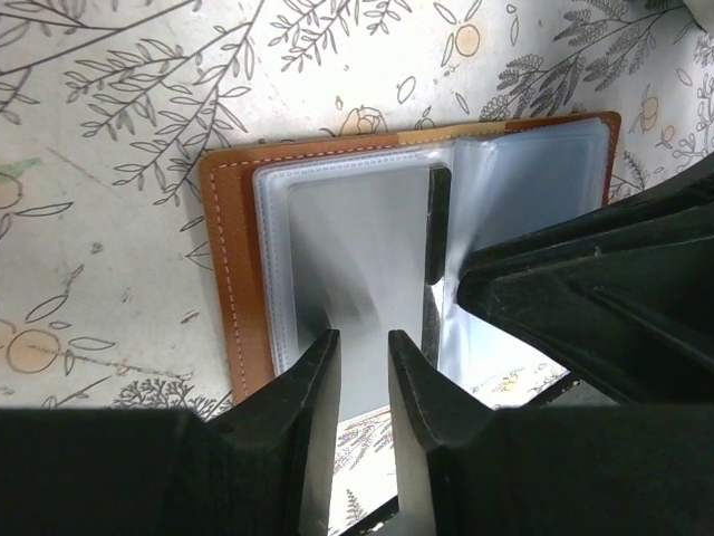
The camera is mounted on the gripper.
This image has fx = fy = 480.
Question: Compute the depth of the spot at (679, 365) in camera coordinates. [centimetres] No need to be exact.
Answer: approx. 13 cm

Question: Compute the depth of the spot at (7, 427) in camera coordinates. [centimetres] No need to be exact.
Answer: approx. 3 cm

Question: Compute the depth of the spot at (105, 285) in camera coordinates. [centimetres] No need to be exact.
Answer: approx. 13 cm

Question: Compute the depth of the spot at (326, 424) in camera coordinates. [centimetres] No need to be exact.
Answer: approx. 10 cm

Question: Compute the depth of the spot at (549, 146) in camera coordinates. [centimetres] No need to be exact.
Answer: approx. 17 cm

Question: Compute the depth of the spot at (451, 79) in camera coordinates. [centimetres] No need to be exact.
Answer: approx. 15 cm

